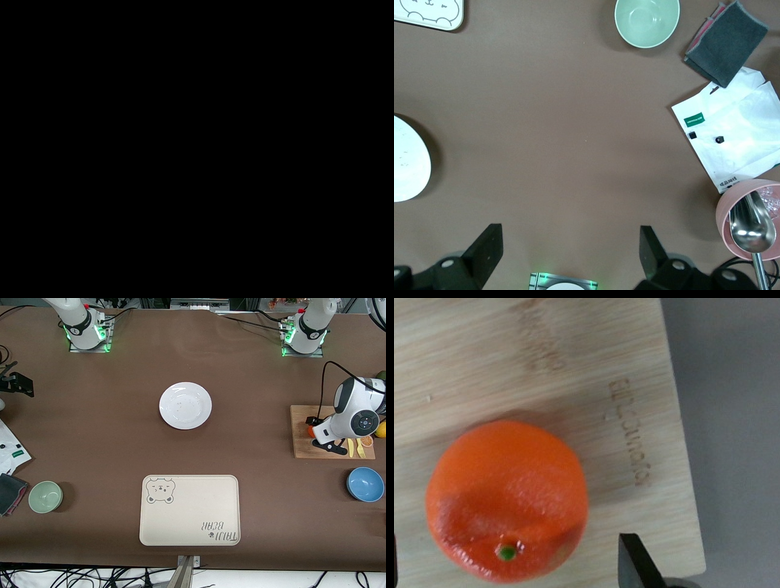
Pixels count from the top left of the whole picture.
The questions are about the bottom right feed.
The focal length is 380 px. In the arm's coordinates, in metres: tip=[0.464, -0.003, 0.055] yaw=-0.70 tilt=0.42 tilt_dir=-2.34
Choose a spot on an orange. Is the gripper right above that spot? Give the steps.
Orange: pixel (507, 499)
Going straight down, the gripper lands at: (508, 542)
Offset right in the image: about 0.001 m
Offset up in the image: about 0.025 m
Image right, in the arm's axes = (cos(yaw), sin(yaw)) = (cos(-0.70), sin(-0.70)) = (0.765, -0.644)
Image up, in the arm's axes = (-sin(yaw), cos(yaw)) = (0.644, 0.765)
Move = offset right * image right + offset up * image up = 0.001 * (0.765, -0.644) + 0.025 * (0.644, 0.765) = (0.017, 0.018) m
Target = tip + move = (0.464, -0.003) + (0.017, 0.018) = (0.481, 0.015) m
Distance to move = sqrt(0.017^2 + 0.018^2) = 0.025 m
Lined up (within 0.02 m)? 0.025 >= 0.02, so no
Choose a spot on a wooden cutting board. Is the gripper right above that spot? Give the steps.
Wooden cutting board: pixel (460, 337)
Going straight down, the gripper lands at: (508, 542)
Offset right in the image: about -0.022 m
Offset up in the image: about 0.076 m
Image right, in the arm's axes = (cos(yaw), sin(yaw)) = (cos(-0.70), sin(-0.70)) = (0.765, -0.644)
Image up, in the arm's axes = (-sin(yaw), cos(yaw)) = (0.644, 0.765)
Move = offset right * image right + offset up * image up = -0.022 * (0.765, -0.644) + 0.076 * (0.644, 0.765) = (0.032, 0.072) m
Target = tip + move = (0.464, -0.003) + (0.032, 0.072) = (0.496, 0.069) m
Distance to move = sqrt(0.032^2 + 0.072^2) = 0.079 m
Lined up (within 0.02 m)? 0.079 >= 0.02, so no
